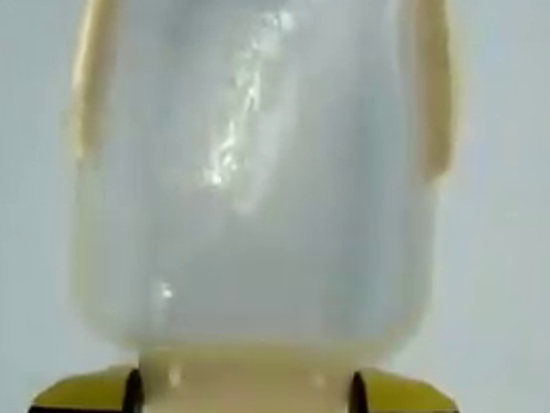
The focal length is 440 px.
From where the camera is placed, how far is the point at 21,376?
18.8cm

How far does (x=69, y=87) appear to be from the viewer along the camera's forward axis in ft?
0.66

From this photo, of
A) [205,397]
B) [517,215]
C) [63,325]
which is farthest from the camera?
[517,215]

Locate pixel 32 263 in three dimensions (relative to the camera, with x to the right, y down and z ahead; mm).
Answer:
(-120, 30, 194)

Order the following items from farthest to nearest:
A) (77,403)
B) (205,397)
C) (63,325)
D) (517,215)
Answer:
(517,215) > (63,325) > (205,397) > (77,403)

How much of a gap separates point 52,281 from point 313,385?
141mm

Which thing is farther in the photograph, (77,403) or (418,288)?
(418,288)

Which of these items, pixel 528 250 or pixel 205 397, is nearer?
pixel 205 397

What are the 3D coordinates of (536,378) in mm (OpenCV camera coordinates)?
(152, 101, 207)

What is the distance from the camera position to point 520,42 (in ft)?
0.73

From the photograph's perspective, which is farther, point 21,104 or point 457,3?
point 457,3

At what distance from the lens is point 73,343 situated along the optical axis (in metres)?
0.19

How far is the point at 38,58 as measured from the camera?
202 mm

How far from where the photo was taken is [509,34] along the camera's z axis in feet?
0.73

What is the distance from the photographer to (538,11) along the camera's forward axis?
0.23m

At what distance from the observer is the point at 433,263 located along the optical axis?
8.17 inches

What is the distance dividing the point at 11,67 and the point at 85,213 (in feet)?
0.32

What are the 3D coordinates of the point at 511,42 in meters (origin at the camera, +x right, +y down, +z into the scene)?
(0.144, -0.095, 0.222)

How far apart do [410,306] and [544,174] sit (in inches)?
4.34

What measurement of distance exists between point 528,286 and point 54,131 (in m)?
0.26

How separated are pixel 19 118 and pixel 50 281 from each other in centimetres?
8.7

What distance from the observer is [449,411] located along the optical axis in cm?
8.4

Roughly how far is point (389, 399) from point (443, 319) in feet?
0.42
